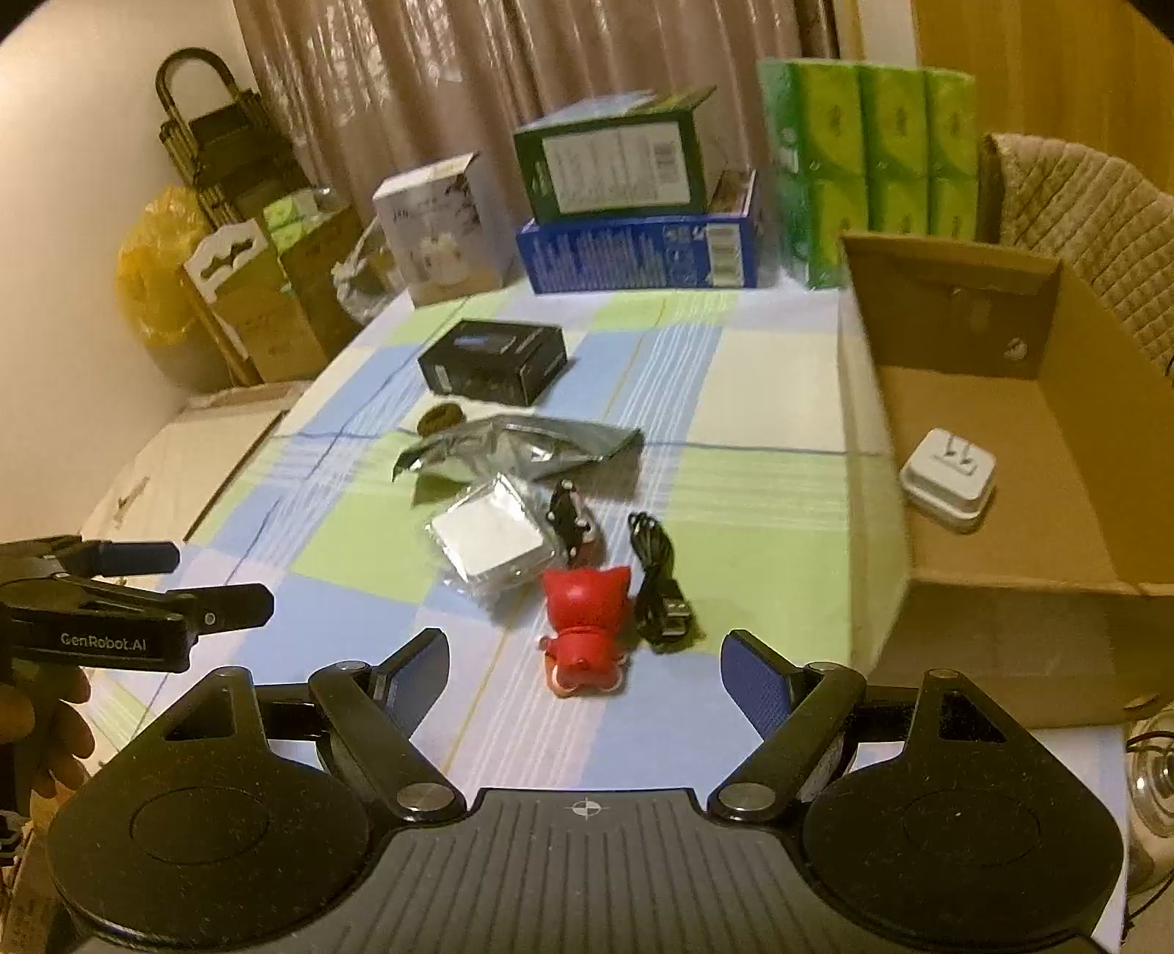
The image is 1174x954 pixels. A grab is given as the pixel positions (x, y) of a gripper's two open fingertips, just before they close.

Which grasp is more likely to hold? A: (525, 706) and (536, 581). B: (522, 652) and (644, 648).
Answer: B

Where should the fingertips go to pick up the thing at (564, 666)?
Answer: [[529, 635], [645, 635]]

